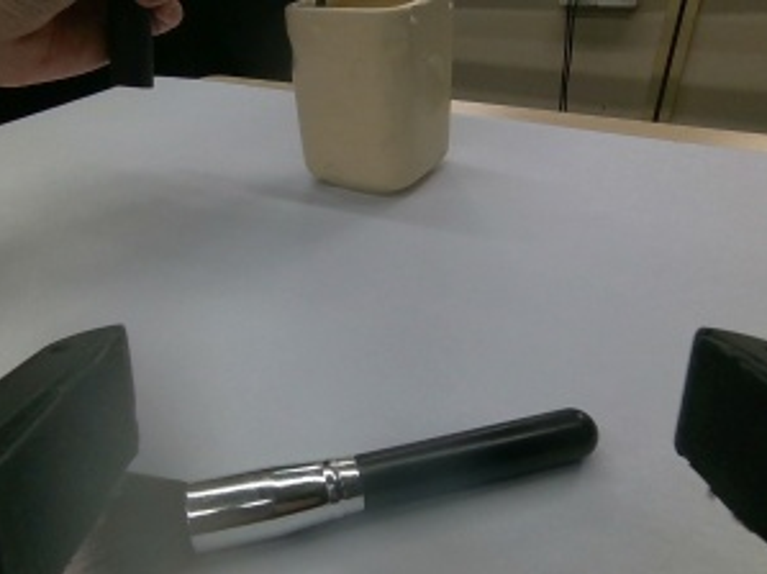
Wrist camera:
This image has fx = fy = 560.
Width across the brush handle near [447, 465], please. 1.5 cm
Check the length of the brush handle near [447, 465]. 7.6 cm
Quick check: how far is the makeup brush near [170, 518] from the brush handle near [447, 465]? 9.1 cm
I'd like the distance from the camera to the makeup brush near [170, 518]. 17.9 cm
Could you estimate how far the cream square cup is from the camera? 29.9 cm
